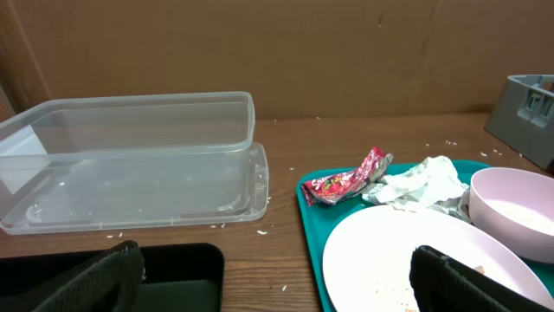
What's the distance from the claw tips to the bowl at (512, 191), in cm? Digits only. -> 38.5
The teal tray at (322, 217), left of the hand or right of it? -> right
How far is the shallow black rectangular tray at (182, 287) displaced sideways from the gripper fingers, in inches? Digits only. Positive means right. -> -3.6
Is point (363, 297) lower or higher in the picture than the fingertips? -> Lower.
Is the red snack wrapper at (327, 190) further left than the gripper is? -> No.
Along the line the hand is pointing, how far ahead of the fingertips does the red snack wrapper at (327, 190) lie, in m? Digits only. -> 0.238
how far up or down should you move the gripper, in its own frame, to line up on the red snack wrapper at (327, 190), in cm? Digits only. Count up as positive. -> -12.7
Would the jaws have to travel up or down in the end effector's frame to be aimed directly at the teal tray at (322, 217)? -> down
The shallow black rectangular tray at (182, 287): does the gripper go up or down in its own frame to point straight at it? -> down
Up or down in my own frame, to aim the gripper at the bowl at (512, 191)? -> down
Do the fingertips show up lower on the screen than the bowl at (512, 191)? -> Yes.
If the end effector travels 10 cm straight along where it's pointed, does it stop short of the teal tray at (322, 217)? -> Yes.
